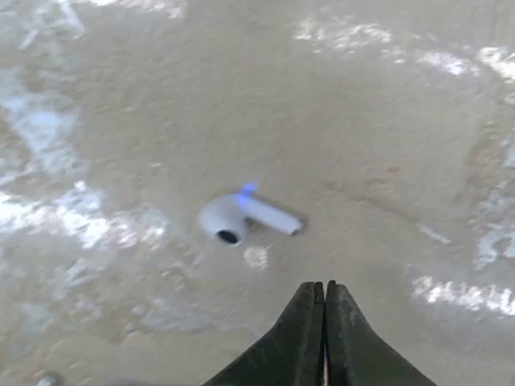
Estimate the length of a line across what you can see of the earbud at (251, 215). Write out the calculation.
Actual span ≈ 2.8 cm
Endpoints: (199, 225), (283, 210)
Apparent span = √((283 - 199)² + (225 - 210)²) = 85 px
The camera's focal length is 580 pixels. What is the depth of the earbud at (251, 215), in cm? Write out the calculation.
Depth = focal length × actual span / apparent span = 580 × 2.8 / 85 = 19.1 cm
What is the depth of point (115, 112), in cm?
18.1
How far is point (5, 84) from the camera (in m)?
0.179
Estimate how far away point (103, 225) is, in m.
0.189
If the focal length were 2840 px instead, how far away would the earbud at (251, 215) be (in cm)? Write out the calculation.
Depth = focal length × actual span / apparent span = 2840 × 2.8 / 85 = 93.6 cm
